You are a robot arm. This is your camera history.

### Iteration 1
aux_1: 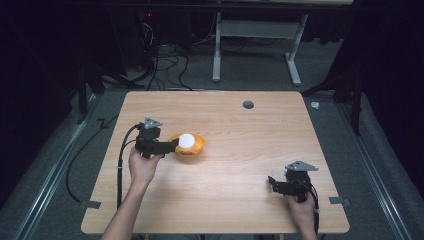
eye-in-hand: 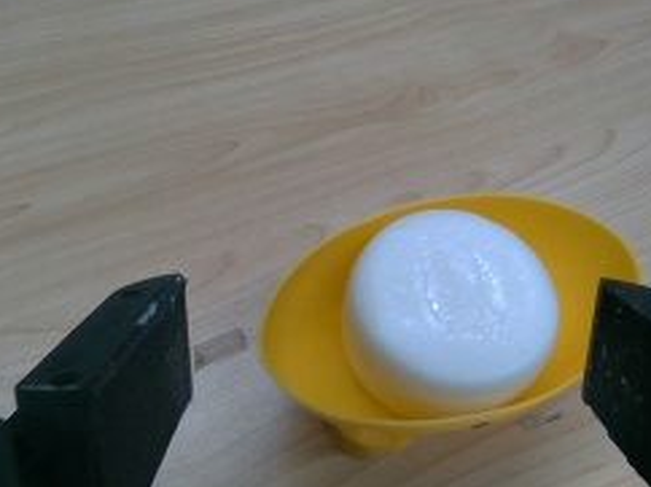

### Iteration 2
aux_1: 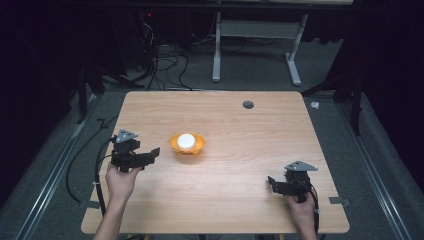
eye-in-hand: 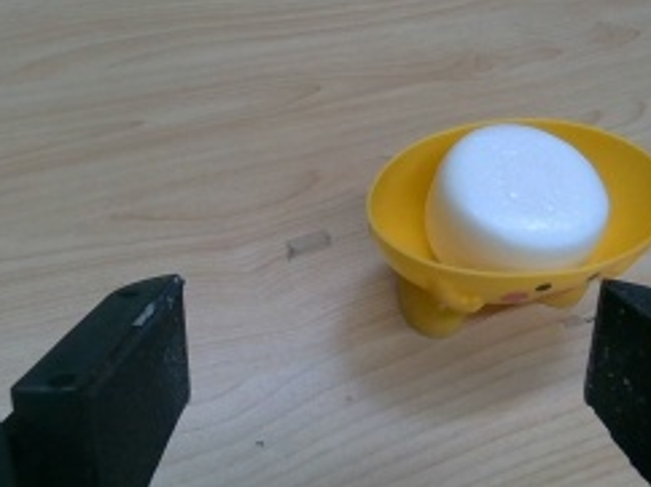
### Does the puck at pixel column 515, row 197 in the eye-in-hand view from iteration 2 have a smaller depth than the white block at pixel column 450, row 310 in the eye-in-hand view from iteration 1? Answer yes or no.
no

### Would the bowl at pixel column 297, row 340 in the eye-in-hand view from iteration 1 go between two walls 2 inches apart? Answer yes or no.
no

